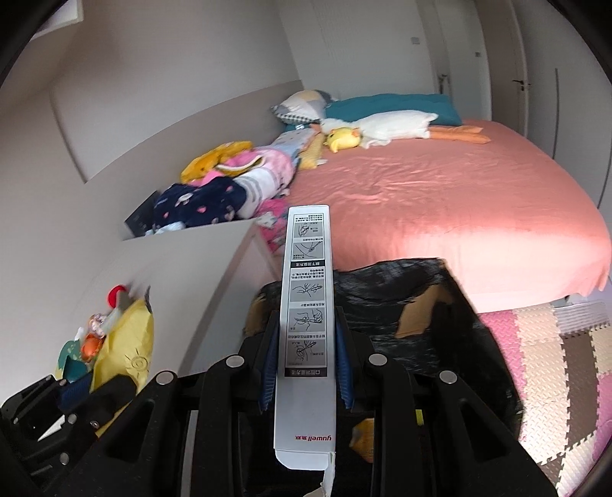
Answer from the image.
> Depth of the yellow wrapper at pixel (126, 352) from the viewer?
About 0.090 m
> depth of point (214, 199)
About 0.551 m
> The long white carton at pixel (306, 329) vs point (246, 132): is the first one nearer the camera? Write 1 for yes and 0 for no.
1
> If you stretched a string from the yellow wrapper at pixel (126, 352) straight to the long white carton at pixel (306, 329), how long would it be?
About 0.100 m
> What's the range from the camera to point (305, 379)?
About 0.092 m
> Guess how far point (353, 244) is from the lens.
About 0.746 m
